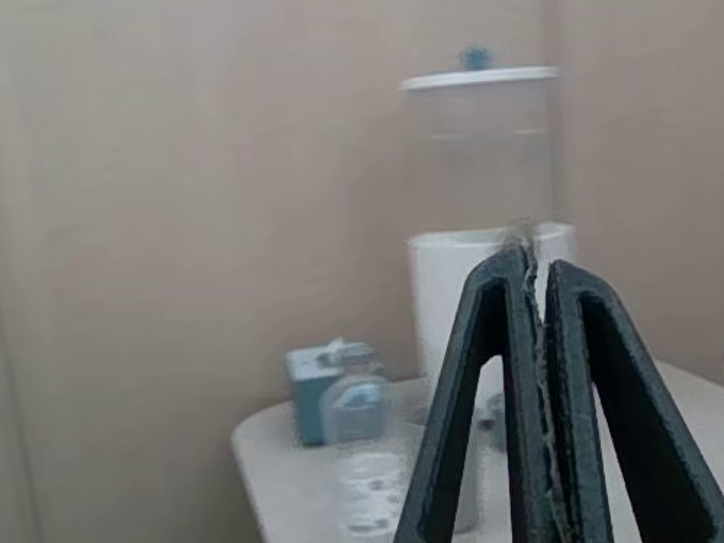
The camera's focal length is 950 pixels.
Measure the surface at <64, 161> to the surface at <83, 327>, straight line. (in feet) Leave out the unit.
0.8
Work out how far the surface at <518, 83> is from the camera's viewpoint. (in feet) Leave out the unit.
4.0
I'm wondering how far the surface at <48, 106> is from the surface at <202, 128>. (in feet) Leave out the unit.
0.7
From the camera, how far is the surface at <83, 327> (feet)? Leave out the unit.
4.6
